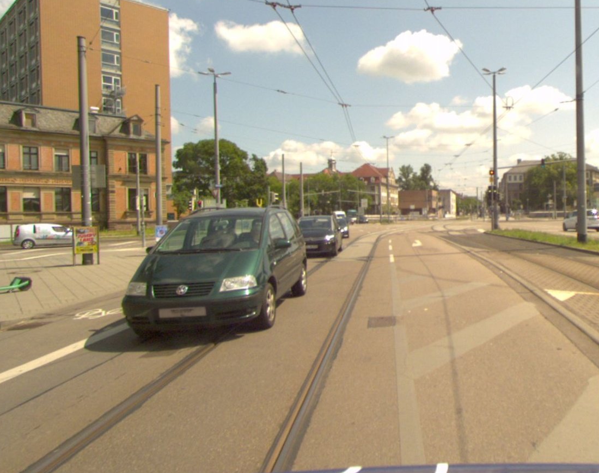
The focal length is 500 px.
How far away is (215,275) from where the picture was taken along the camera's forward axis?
6892 mm

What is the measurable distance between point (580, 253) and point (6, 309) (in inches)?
622

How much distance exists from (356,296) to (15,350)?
17.5 ft

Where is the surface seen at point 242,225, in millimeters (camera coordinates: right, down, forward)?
(-697, -179, 8180)

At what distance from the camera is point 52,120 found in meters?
62.4

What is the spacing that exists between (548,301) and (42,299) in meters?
10.6

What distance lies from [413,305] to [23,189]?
193 feet

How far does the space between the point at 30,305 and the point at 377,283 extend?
7.00 meters

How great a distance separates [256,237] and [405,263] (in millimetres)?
8617

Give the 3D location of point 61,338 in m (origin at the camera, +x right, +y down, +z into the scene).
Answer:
(-3.22, 1.48, 8.71)

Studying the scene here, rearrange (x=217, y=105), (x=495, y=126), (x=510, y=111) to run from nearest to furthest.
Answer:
1. (x=510, y=111)
2. (x=495, y=126)
3. (x=217, y=105)

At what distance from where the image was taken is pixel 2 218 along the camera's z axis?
59.3 meters

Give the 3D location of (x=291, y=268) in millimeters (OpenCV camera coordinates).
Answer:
(23, 536, 8802)

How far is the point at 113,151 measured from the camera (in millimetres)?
63400

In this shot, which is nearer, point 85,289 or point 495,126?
point 85,289

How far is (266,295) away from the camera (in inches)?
290

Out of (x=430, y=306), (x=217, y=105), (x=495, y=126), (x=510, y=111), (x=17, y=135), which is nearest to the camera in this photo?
(x=430, y=306)

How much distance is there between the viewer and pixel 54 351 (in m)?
7.88

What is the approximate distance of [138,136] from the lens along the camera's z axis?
64.7 meters

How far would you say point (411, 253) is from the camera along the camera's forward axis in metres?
19.7

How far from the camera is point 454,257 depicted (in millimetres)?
17042

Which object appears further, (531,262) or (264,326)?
(531,262)

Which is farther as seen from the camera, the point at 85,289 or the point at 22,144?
the point at 22,144
